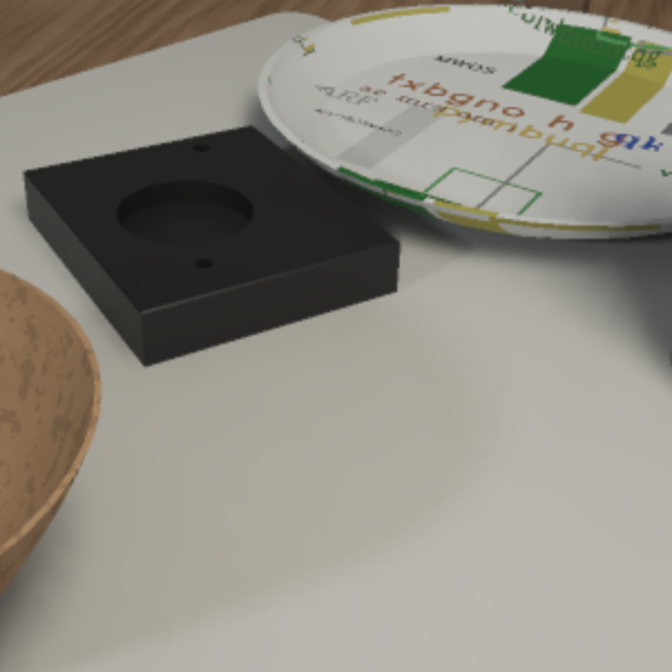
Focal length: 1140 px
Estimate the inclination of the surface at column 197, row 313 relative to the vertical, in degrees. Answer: 0
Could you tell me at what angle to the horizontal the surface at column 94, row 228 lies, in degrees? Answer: 0
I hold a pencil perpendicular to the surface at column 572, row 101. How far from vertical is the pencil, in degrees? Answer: 0
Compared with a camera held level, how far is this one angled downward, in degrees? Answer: 34
